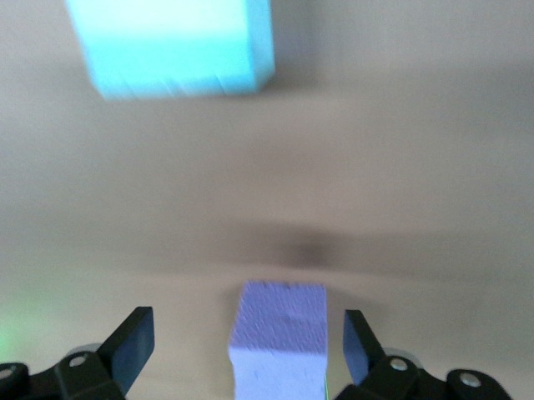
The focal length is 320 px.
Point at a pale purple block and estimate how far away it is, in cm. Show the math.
Location: (279, 337)
Opposite edges: (229, 340), (327, 340)
Size in the image = 327 - 229 = 98 px
Physical size ~ 5.4 cm
Depth = focal length * physical size / size in the image = 320 * 5.4 / 98 = 17.6 cm
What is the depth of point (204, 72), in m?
0.110
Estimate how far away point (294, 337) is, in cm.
18.1
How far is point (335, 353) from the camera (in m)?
0.256
